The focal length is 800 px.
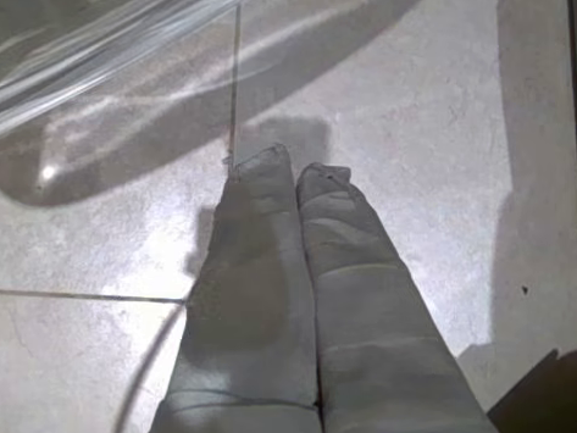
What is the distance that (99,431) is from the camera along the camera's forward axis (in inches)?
23.76

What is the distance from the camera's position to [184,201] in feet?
2.012

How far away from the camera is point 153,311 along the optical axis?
2.000ft

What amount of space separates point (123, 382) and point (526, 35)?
0.413m

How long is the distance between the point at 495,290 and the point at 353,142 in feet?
0.524

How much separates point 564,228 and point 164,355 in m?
0.326

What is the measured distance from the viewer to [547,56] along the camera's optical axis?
640 millimetres

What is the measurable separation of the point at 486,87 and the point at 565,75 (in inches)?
2.49

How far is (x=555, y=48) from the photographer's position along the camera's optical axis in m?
0.641

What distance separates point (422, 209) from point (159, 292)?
8.41 inches

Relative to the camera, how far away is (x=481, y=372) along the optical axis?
63.0cm

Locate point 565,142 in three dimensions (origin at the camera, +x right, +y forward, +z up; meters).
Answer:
(0.214, 0.640, 0.058)

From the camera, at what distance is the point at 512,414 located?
630mm

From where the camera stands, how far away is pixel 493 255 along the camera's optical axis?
2.075ft

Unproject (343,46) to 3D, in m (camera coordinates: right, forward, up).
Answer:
(0.041, 0.626, 0.132)

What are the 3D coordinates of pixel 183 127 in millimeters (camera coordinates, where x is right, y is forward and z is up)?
(-82, 614, 69)

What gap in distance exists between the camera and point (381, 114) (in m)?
0.628

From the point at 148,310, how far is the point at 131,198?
8.8 centimetres
